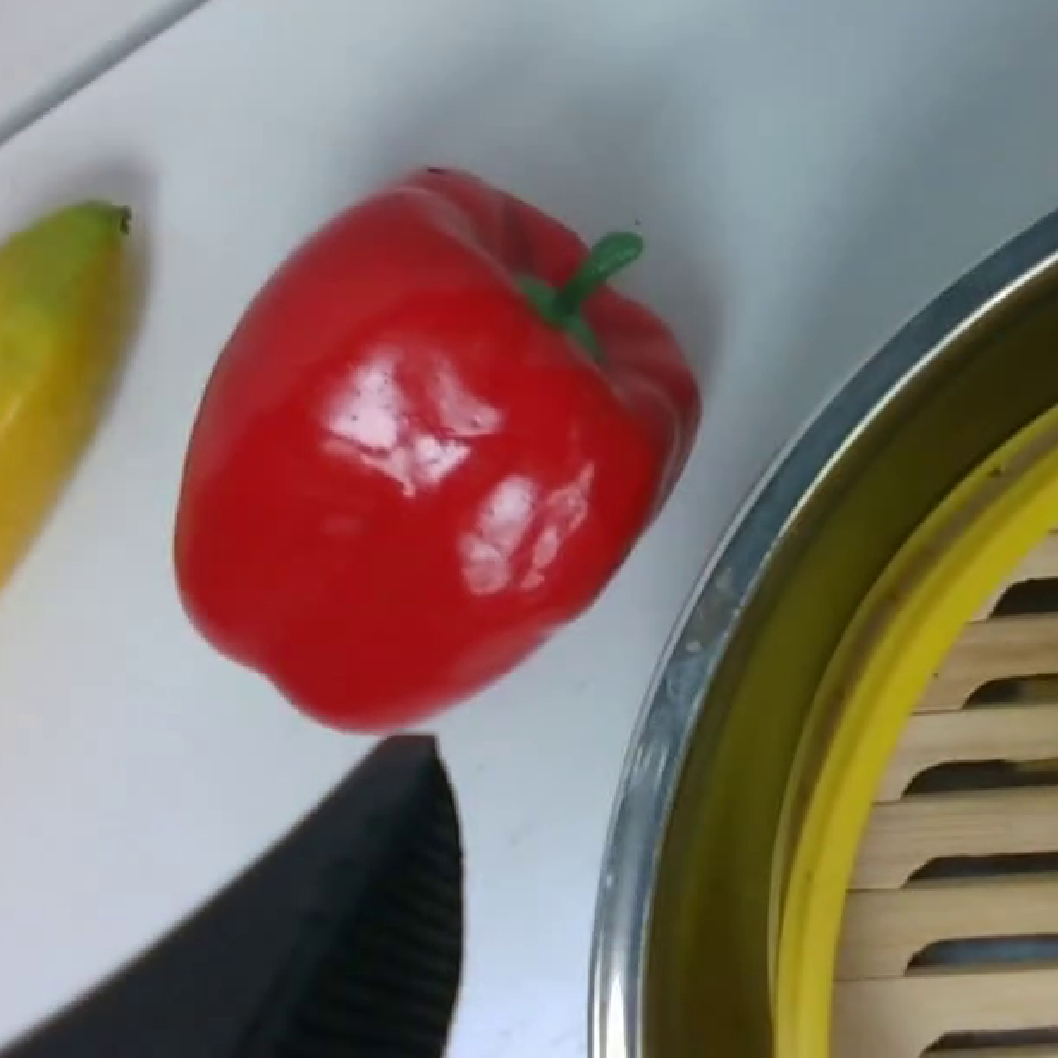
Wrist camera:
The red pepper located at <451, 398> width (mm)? 68
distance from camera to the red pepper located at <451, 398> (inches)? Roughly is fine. 9
